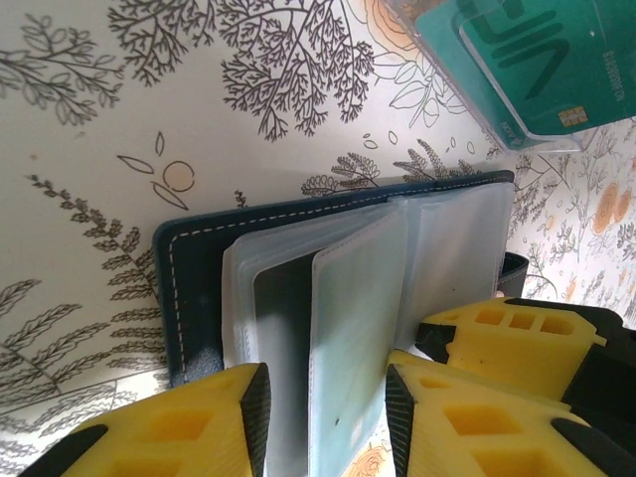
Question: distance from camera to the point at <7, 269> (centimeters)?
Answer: It's 7.5 centimeters away.

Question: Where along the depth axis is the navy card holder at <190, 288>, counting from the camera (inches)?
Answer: The navy card holder at <190, 288> sits about 3.7 inches away.

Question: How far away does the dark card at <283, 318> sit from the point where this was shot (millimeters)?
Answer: Close to 108 millimeters.

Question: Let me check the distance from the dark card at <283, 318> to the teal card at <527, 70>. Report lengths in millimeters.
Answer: Around 110 millimeters, point to point.

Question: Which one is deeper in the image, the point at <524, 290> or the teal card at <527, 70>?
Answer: Probably the point at <524, 290>.

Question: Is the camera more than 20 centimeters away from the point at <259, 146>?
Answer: nope

